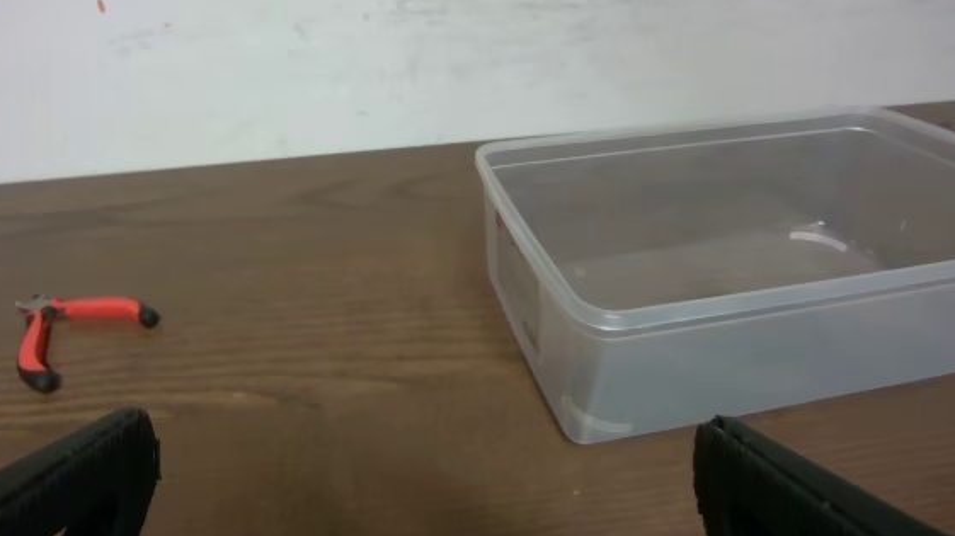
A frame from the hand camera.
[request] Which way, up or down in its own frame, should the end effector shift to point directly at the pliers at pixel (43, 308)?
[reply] Down
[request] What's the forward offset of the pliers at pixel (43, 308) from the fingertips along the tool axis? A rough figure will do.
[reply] 25 cm
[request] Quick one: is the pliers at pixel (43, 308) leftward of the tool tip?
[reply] Yep
